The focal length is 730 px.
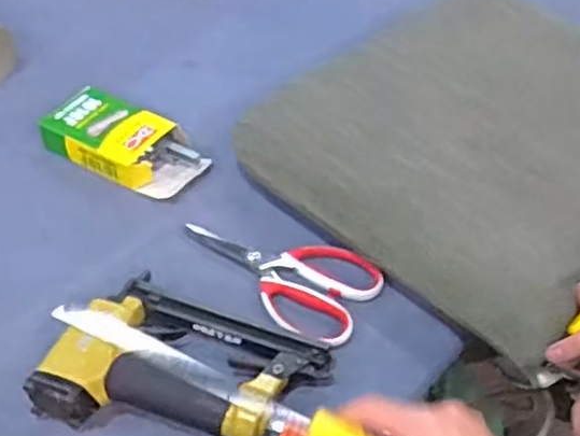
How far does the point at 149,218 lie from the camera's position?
706 mm

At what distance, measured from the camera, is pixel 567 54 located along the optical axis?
0.807 m

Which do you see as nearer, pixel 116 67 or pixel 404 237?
pixel 404 237

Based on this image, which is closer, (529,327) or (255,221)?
(529,327)

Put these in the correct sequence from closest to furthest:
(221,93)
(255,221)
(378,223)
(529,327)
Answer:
1. (529,327)
2. (378,223)
3. (255,221)
4. (221,93)

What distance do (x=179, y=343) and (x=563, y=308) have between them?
0.320 metres

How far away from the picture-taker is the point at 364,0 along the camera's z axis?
969 millimetres

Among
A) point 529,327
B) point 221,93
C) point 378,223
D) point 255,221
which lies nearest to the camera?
point 529,327

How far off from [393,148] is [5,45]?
0.472 meters

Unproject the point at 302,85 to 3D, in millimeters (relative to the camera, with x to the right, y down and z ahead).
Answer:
(15, -135, 762)

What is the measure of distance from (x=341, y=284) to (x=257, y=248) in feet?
0.293

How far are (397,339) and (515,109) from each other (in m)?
0.312

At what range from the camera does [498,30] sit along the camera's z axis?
2.770 feet

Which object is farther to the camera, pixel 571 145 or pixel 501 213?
pixel 571 145

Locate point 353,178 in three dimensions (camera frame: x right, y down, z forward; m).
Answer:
(0.059, -0.036, 0.667)

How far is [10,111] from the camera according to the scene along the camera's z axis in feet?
2.589

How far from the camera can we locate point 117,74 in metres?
0.871

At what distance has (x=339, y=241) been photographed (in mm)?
665

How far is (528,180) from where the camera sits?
681mm

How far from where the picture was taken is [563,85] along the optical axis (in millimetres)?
783

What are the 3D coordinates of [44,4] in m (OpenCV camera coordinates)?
(-0.297, -0.259, 0.955)

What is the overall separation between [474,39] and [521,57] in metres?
0.061

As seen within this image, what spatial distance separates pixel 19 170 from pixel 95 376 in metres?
0.276
